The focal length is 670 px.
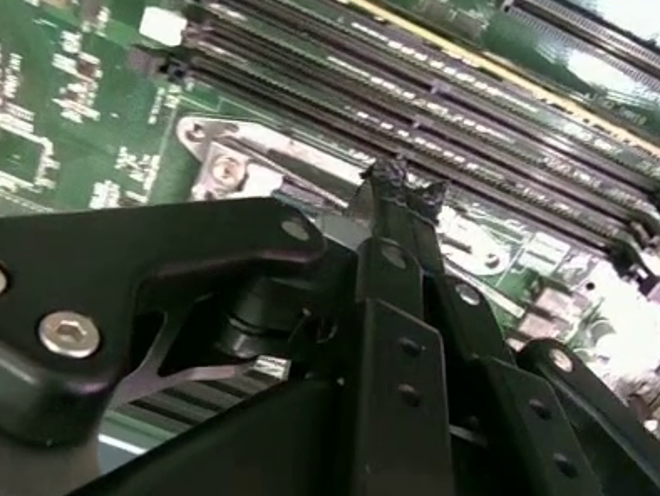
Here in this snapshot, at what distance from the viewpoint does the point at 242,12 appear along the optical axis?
165 mm

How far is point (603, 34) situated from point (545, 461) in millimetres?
115

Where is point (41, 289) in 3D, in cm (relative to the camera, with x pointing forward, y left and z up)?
(7.5, 3.3, -0.5)

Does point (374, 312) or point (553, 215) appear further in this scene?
point (553, 215)

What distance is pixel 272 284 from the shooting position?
106 millimetres

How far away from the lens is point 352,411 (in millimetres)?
76

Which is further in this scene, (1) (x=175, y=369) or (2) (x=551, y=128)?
(2) (x=551, y=128)

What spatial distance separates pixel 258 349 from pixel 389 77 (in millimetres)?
91

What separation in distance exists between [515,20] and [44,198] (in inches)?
5.60

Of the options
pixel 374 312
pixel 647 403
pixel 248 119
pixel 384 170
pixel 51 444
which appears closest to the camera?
pixel 51 444

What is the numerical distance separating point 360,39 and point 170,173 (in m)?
0.067

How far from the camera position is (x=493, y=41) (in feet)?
0.552

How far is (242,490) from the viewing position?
0.221 ft

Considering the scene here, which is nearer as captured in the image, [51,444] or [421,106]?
[51,444]

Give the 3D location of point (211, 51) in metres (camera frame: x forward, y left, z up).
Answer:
(0.174, 0.031, 0.051)

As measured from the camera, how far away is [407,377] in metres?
0.084

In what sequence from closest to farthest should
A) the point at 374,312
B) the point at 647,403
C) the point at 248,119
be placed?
the point at 374,312, the point at 248,119, the point at 647,403

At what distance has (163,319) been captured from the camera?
95 mm

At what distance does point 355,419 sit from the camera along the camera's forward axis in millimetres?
74

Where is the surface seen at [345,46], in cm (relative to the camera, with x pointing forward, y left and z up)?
(16.8, -0.4, 5.1)

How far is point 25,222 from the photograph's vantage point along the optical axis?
0.274 ft

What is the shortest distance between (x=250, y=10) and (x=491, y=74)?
0.062 m

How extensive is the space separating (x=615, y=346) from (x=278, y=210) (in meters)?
0.135
